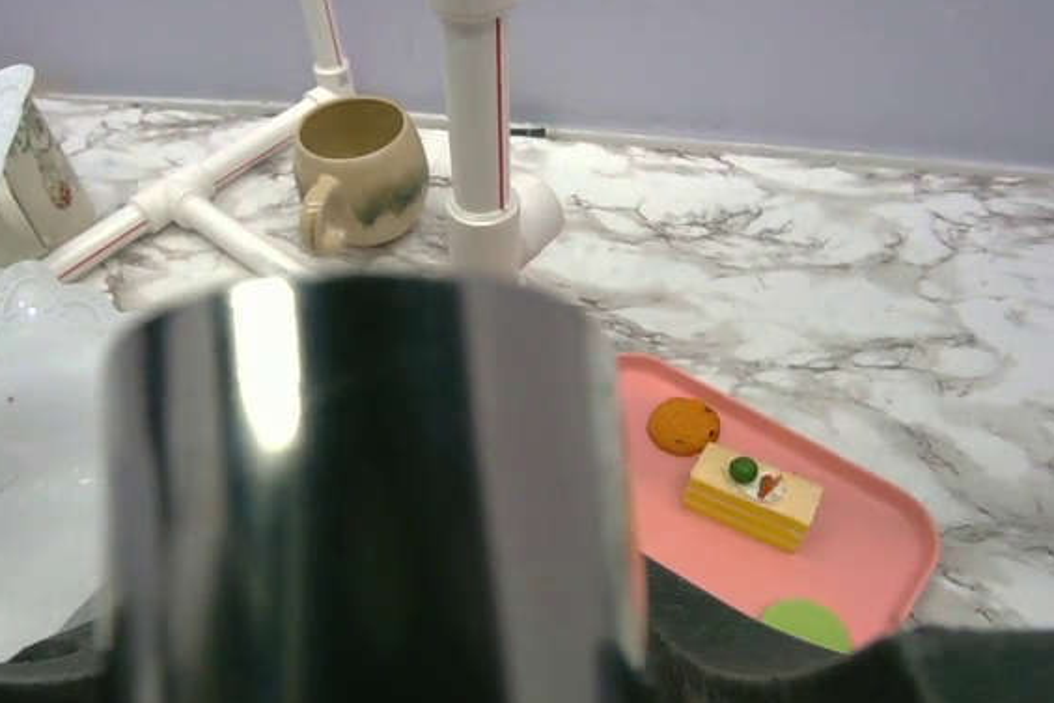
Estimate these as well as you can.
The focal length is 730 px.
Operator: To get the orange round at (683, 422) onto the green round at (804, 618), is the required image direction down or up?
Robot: down
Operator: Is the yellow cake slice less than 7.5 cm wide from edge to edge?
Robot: yes
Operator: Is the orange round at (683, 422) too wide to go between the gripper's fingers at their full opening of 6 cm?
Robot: no
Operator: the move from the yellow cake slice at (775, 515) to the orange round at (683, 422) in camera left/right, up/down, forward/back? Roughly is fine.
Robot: left: 3 cm; up: 5 cm; forward: 7 cm
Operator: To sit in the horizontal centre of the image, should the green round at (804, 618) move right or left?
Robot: left
